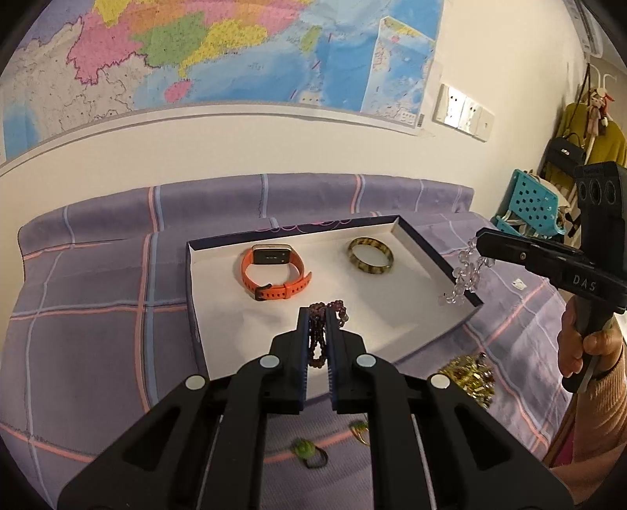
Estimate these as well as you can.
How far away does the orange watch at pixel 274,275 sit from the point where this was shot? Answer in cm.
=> Roughly 26 centimeters.
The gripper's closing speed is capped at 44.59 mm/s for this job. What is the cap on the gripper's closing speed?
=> 44.59 mm/s
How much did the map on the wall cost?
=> The photo can't show what the map cost, so I can't tell.
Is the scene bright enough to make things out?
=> Yes, the scene is well lit and most things are easy to make out.
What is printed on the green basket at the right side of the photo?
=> The basket at the right is blue rather than green, and no print can be made out on it.
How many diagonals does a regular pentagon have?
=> A regular pentagon has five diagonals.
